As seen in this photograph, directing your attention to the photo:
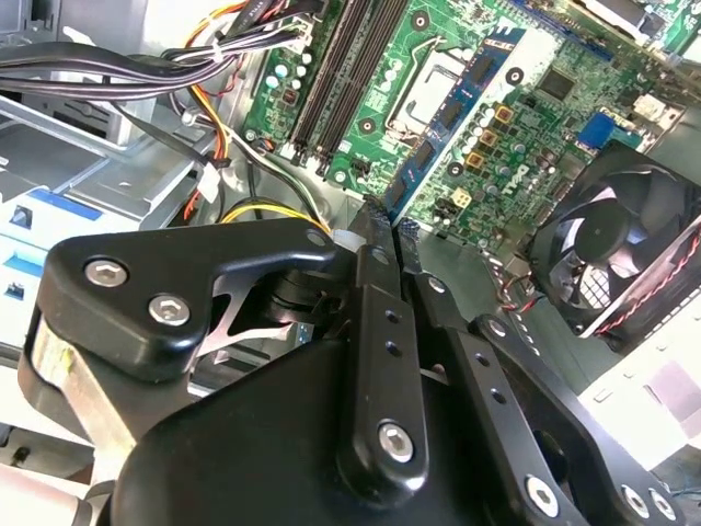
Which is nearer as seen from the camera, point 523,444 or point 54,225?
point 523,444

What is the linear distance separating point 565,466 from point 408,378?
0.042 meters

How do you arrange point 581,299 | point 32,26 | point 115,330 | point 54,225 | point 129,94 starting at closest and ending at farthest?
point 115,330
point 54,225
point 129,94
point 581,299
point 32,26

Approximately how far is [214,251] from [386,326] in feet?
0.129

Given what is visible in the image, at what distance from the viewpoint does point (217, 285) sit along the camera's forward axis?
0.088 meters

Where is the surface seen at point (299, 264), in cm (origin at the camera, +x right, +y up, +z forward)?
(-1.2, -0.1, 10.8)

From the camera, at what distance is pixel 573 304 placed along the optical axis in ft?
0.817

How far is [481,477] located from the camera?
69mm

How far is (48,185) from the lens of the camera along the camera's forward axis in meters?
0.182

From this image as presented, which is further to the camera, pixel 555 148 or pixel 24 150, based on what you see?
pixel 555 148

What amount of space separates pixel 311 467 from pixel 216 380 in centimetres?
20.0

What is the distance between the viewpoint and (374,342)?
0.082 m

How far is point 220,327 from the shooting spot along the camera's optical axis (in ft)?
0.309

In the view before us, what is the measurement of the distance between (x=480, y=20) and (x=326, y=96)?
0.359 feet

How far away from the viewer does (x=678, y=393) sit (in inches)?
12.89

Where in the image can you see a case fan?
(624, 252)

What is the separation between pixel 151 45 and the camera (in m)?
0.304

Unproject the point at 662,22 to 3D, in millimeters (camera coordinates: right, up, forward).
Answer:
(201, 153, 276)
